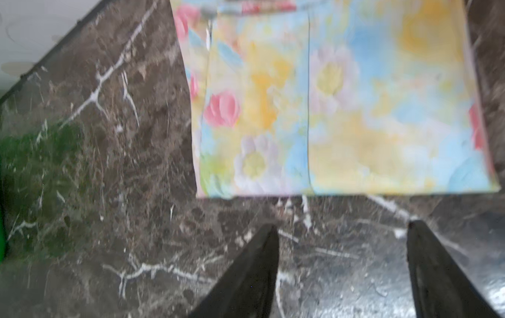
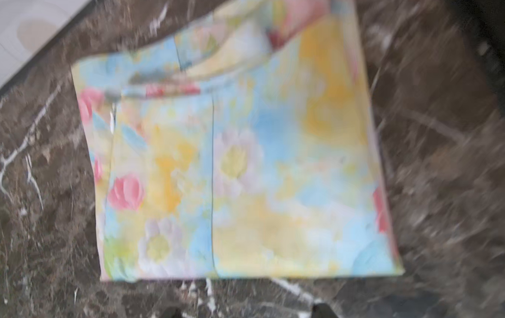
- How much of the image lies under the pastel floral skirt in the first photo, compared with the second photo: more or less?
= more
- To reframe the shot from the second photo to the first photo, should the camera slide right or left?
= left
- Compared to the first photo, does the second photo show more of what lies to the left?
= no
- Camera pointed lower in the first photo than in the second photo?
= yes
